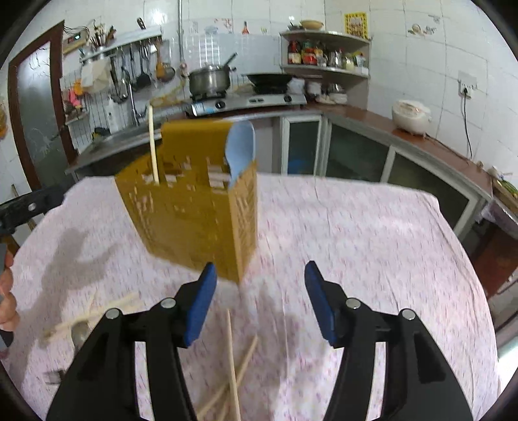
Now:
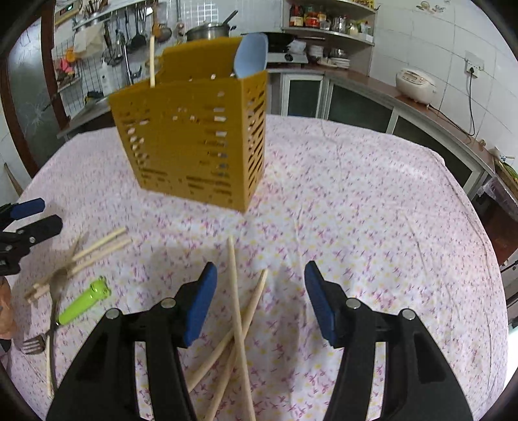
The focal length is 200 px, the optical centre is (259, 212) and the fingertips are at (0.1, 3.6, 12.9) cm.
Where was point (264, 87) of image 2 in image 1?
[252, 175]
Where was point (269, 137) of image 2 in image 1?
[265, 205]
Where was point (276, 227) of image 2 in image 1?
[266, 299]
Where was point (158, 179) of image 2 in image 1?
[164, 250]
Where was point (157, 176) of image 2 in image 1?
[163, 249]
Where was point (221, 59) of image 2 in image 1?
[214, 145]
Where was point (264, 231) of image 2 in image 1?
[256, 303]
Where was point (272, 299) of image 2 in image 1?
[260, 359]
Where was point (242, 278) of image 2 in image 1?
[237, 341]
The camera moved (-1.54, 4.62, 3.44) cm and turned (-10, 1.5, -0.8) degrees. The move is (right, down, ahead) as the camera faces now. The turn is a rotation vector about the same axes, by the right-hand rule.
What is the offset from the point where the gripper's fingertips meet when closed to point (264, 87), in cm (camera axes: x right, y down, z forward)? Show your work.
Match in image 1: (252, 175)
Lens distortion: too large to triangulate
Depth by eye ≈ 15.7 cm
Right of the camera ≈ 0.4 cm
Down from the camera ≈ -11.5 cm
From the fingertips = (right, down, depth) − fingertips = (0.4, -11.5, 15.7) − (0.1, 3.6, 12.9) = (0.3, -15.1, 2.8) cm
Would the fingertips close on that exact spot? no
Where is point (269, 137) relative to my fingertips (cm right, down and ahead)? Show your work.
Match in image 1: (265, 205)
Lens distortion: too large to triangulate
Depth by eye ≈ 30.0 cm
Right of the camera ≈ 1.5 cm
Down from the camera ≈ -11.8 cm
From the fingertips = (right, down, depth) − fingertips = (1.5, -11.8, 30.0) − (0.1, 3.6, 12.9) = (1.4, -15.4, 17.1) cm
Would the fingertips close on that exact spot? no
